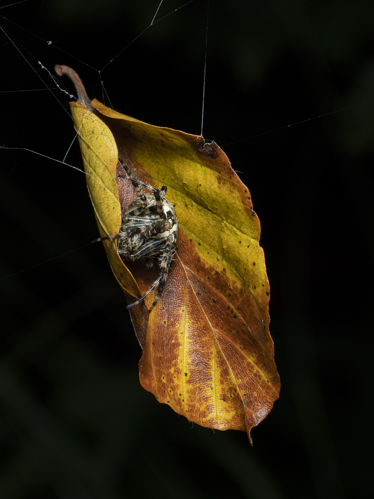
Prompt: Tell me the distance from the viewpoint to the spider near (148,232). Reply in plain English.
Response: The spider near (148,232) appears at a camera distance of 8.0 cm.

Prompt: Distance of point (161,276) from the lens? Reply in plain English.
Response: Point (161,276) is at a depth of 7.4 cm.

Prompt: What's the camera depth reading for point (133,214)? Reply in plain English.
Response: Point (133,214) lies at roughly 8.1 cm from the camera.

